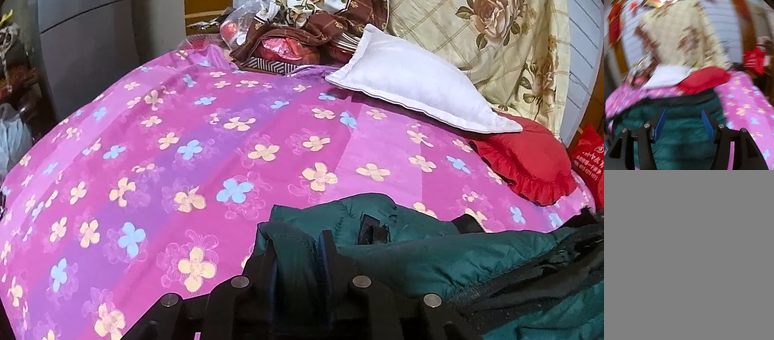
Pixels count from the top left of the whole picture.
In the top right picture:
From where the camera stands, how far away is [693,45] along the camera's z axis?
32.03 inches

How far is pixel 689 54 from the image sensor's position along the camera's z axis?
2.830 feet

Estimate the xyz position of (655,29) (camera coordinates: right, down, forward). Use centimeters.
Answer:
(-36.8, -63.9, 69.7)

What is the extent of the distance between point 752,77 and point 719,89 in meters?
0.59

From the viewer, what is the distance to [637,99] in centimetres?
52.4

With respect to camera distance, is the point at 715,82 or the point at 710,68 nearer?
the point at 715,82

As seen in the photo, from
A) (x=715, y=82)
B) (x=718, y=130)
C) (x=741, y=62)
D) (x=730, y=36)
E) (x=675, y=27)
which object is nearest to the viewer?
(x=718, y=130)

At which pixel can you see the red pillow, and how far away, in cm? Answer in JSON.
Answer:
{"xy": [704, 78], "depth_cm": 53.9}

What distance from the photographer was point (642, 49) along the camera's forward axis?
3.210 feet

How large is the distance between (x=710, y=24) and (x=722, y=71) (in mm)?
530

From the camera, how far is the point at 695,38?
2.524 ft

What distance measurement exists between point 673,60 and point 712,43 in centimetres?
48.8

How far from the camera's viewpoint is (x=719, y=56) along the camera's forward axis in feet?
2.42

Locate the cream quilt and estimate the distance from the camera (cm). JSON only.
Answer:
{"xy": [681, 39], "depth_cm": 78.2}

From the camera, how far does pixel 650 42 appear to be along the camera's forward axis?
775mm

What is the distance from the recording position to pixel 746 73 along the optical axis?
77.9 cm

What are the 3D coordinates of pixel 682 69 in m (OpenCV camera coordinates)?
(-0.064, -0.145, 0.748)

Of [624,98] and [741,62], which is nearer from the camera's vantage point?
[624,98]

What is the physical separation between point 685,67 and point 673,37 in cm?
37.3
